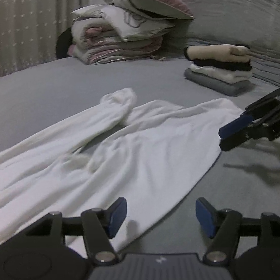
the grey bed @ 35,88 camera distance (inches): 24.6
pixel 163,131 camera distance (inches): 12.4
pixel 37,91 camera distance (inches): 23.0
